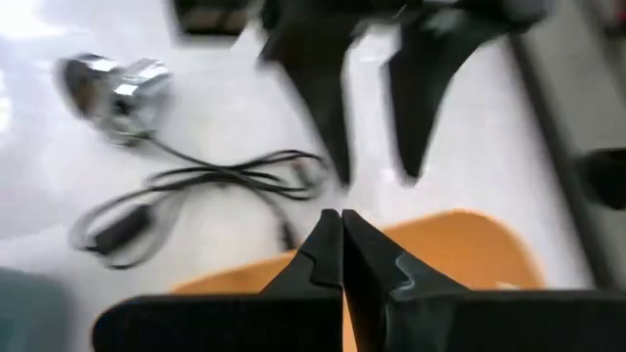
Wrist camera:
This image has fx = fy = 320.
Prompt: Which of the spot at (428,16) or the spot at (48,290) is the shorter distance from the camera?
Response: the spot at (428,16)

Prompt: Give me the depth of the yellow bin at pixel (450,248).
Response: 275 millimetres

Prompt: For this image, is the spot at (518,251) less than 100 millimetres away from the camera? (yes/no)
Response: no

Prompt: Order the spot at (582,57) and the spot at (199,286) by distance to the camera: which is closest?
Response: the spot at (199,286)

